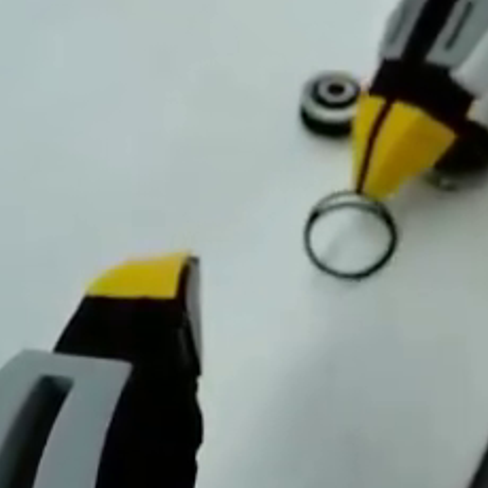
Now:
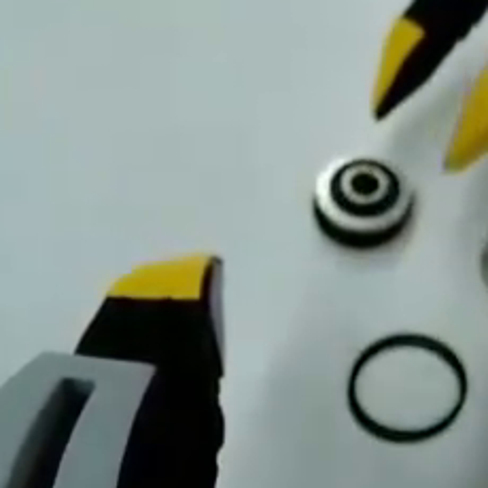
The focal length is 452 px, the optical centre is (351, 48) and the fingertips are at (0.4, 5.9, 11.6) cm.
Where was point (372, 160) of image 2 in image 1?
[340, 72]
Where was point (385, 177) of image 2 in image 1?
[350, 85]
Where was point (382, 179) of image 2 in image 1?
[348, 87]
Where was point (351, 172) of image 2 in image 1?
[326, 82]
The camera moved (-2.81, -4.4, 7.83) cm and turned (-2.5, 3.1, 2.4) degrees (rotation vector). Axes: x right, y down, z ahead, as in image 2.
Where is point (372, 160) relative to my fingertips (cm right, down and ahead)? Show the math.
Same point in image 1: (340, 72)
Lens distortion: small
Corrected for the turn = (340, 72) rotated by (2.5, -3.1, -2.4) degrees = (316, 53)
Parallax in y = 53 - 160 = -107 px
Pixels from centre = 53 - 48 = 5 px
Depth = (focal length * move down - pixels from centre * move ahead) / parallax = (452 * (-4.4) - 5 * 7.83) / (-107) = (-1988.8 - 39.15) / (-107) = -2027.95 / (-107) = 19.0 cm
Right of the camera = (x - centre x) * depth / focal length = (372 - 351) * 19.0 / 452 = 0.9 cm
Down from the camera = (y - centre y) * depth / focal length = (160 - 48) * 19.0 / 452 = 4.7 cm
Offset = (right, down, depth) - fingertips = (0.9, 4.7, 19.0) - (0.4, 5.9, 11.6) = (0.5, -1.2, 7.4) cm
Is that point where the fingertips would close? no
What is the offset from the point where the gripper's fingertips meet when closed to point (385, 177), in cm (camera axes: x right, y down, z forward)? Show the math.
Same point in image 1: (350, 85)
Lens distortion: small
Corrected for the turn = (350, 85) rotated by (2.5, -3.1, -2.4) degrees = (327, 66)
Parallax in y = 66 - 177 = -111 px
Pixels from centre = 66 - 48 = 18 px
Depth = (focal length * move down - pixels from centre * move ahead) / parallax = (452 * (-4.4) - 18 * 7.83) / (-111) = (-1988.8 - 140.94) / (-111) = -2129.74 / (-111) = 19.2 cm
Right of the camera = (x - centre x) * depth / focal length = (385 - 351) * 19.2 / 452 = 1.4 cm
Down from the camera = (y - centre y) * depth / focal length = (177 - 48) * 19.2 / 452 = 5.5 cm
Offset = (right, down, depth) - fingertips = (1.4, 5.5, 19.2) - (0.4, 5.9, 11.6) = (1.0, -0.4, 7.6) cm
Is that point where the fingertips would close? no
